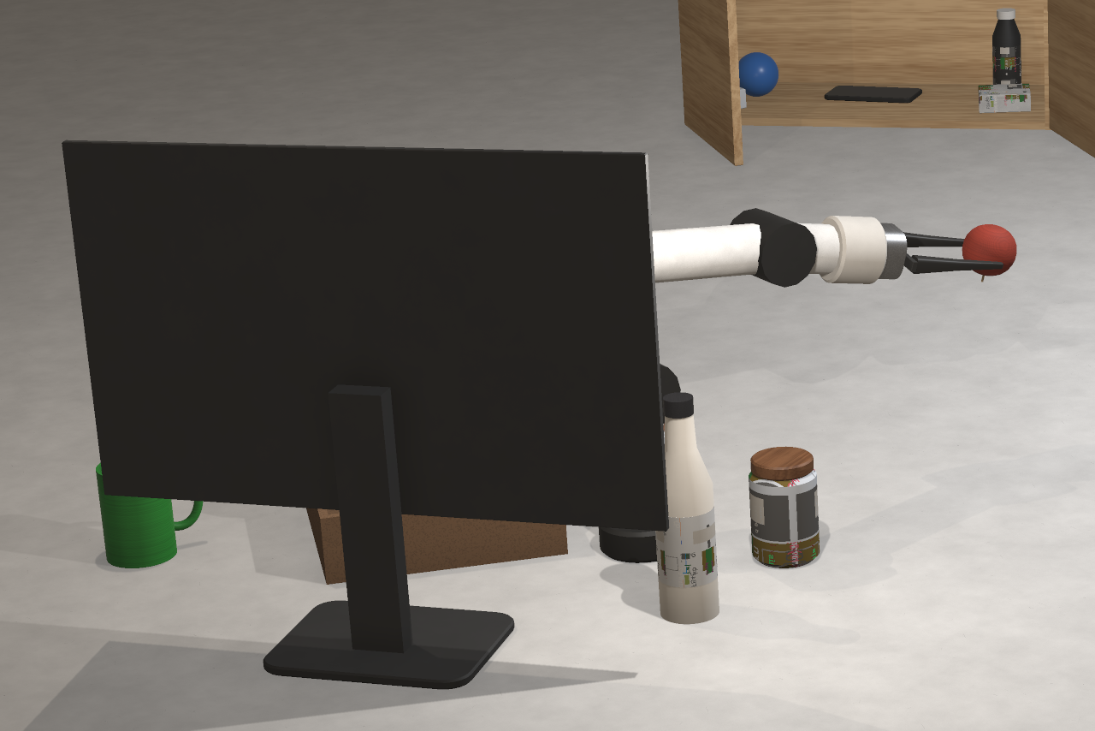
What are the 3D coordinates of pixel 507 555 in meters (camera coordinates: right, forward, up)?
(-0.042, 3.184, -0.203)

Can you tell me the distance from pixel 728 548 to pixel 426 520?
0.32m

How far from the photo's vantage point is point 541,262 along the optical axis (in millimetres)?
2794

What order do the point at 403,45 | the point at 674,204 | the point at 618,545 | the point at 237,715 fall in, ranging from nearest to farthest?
1. the point at 237,715
2. the point at 618,545
3. the point at 674,204
4. the point at 403,45

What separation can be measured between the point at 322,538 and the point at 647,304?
0.55 m

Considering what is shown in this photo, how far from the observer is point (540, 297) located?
110.49 inches

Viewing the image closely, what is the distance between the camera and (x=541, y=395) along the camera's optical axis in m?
2.84

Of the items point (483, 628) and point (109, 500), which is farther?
point (109, 500)

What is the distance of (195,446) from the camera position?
298.4 cm

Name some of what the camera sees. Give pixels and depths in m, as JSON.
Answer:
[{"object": "jar", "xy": [784, 508], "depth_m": 3.090}]

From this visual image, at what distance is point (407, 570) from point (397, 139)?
1894mm

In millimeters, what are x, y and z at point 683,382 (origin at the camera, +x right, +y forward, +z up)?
(168, 3703, -21)

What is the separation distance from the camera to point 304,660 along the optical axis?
2.95 metres

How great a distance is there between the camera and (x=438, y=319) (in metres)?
2.85

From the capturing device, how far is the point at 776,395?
3.63 m

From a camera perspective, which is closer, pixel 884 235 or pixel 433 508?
pixel 433 508

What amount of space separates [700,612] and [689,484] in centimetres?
13.6

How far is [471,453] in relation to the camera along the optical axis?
9.463ft
